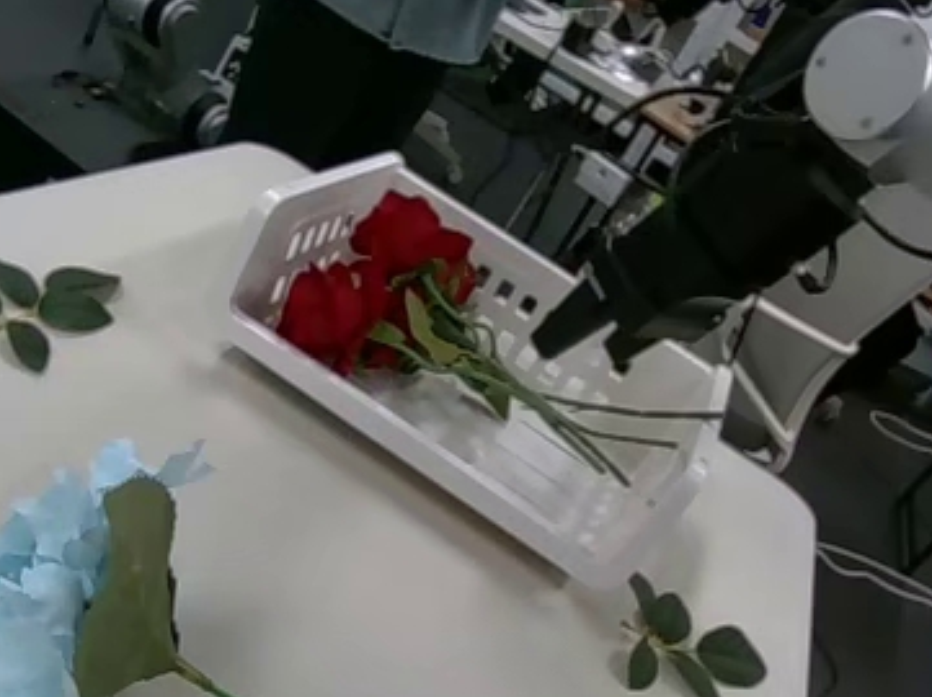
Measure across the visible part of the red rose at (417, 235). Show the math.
Actual size ≈ 6.4 cm
Edge pixels: (385, 272), (436, 214)
Size in pixels = √((436 - 385)² + (272 - 214)²) = 77 px
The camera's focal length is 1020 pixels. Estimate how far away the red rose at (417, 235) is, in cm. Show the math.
Distance from the camera = focal length · actual size / size in pixels = 1020 · 6.4 / 77 = 84.8 cm
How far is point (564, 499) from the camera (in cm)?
79.8
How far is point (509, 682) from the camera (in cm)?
61.7
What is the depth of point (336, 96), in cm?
147.5
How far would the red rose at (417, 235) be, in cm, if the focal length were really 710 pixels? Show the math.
Distance from the camera = focal length · actual size / size in pixels = 710 · 6.4 / 77 = 59.0 cm
